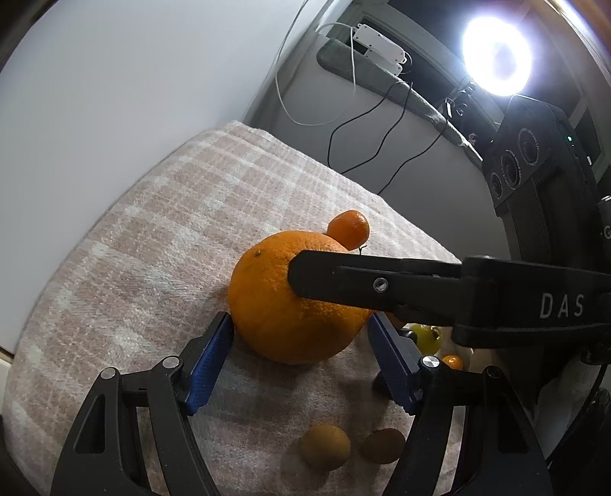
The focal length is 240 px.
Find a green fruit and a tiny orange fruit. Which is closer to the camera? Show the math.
Green fruit: pixel (429, 338), depth ≈ 16.4 cm
Tiny orange fruit: pixel (348, 228), depth ≈ 19.4 cm
Depths: 16.4 < 19.4
Closer to the camera: green fruit
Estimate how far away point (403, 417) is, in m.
0.130
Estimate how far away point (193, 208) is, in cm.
15.8
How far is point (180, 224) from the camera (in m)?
0.143
